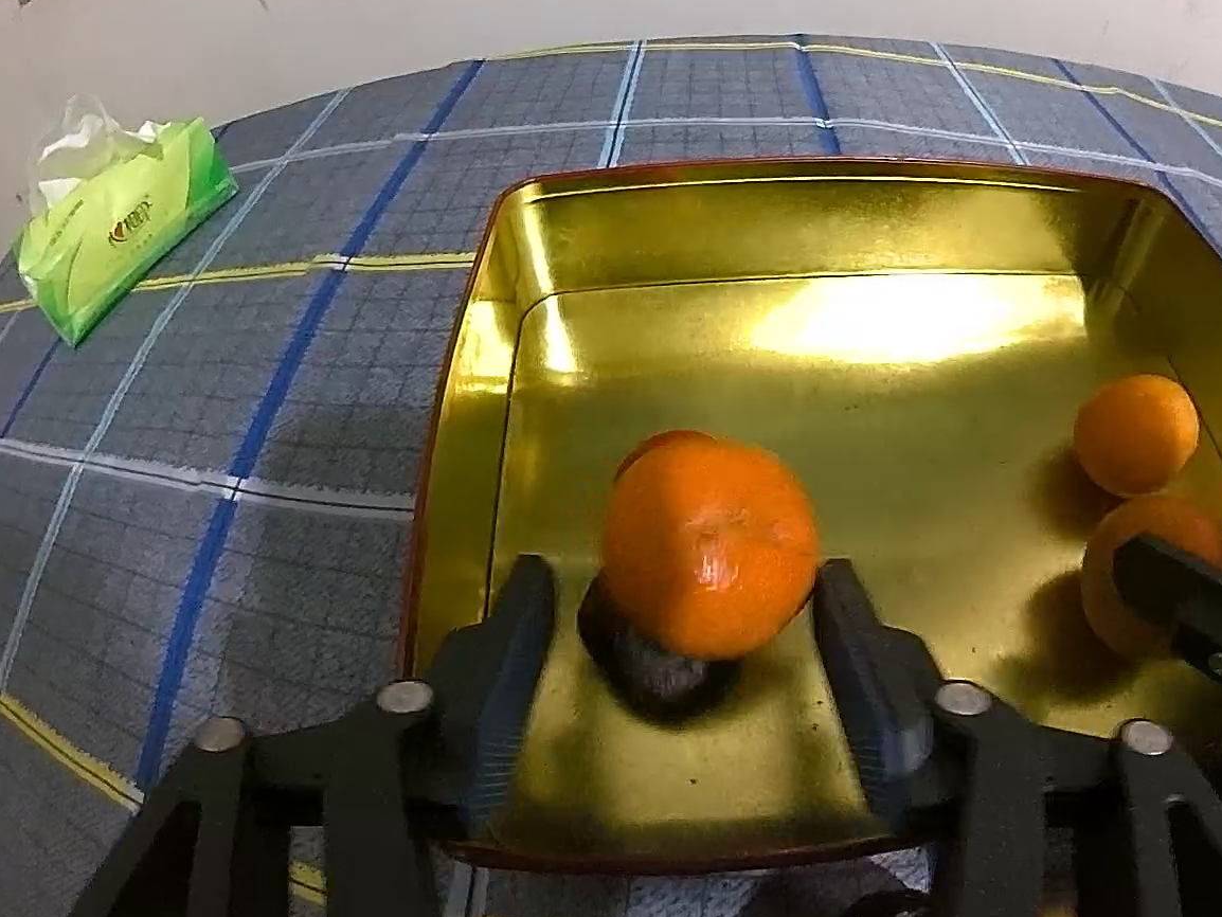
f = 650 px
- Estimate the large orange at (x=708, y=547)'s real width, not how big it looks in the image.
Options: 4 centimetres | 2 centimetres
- 4 centimetres
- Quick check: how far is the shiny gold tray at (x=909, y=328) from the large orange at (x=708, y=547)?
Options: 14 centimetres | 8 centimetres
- 14 centimetres
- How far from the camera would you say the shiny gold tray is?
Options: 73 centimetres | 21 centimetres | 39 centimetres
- 21 centimetres
